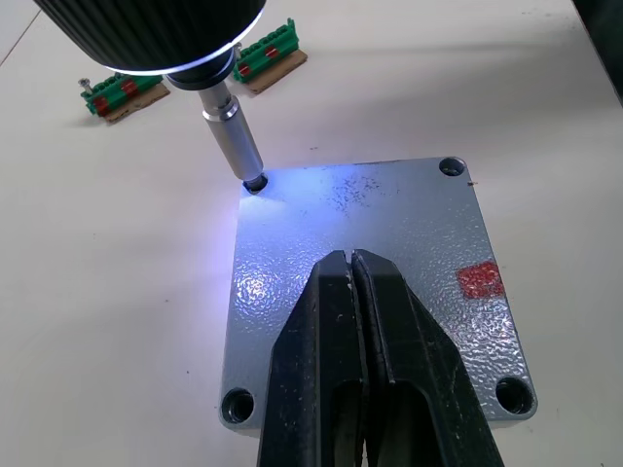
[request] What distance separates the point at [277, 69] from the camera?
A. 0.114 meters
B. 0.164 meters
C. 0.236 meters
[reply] C. 0.236 meters
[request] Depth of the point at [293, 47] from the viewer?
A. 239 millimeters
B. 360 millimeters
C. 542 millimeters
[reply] A. 239 millimeters
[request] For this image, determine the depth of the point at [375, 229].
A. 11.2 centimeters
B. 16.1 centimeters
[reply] A. 11.2 centimeters
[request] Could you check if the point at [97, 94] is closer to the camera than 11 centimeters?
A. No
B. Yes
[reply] A. No
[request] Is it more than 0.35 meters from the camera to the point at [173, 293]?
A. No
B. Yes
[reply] A. No
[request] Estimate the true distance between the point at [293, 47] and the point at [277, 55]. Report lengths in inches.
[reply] 0.5 inches.
